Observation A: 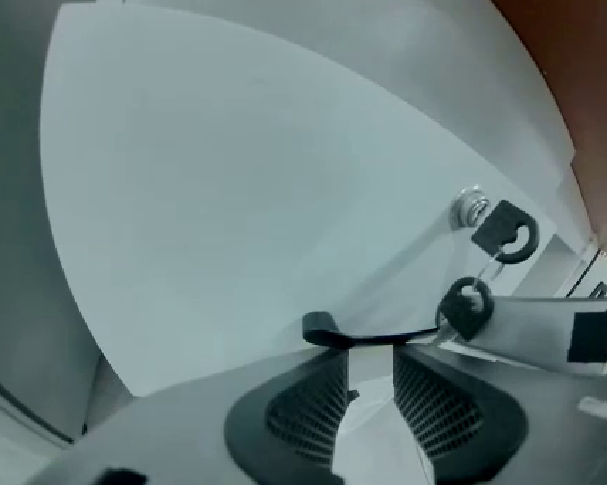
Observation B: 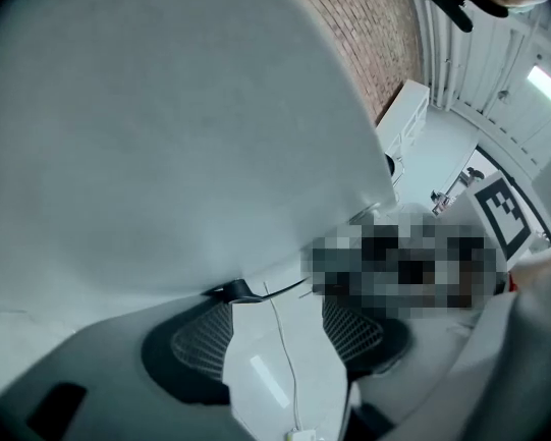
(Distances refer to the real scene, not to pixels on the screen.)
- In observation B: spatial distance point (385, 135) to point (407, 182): 49.8 in
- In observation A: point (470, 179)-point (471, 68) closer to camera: point (471, 68)
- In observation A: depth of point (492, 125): 3.0 in
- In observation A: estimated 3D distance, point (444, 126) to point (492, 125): 1.3 in
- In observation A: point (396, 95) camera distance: 2.7 in
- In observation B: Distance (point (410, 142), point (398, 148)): 18.7 in
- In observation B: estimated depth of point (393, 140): 47.9 in
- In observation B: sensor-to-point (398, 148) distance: 56.3 in
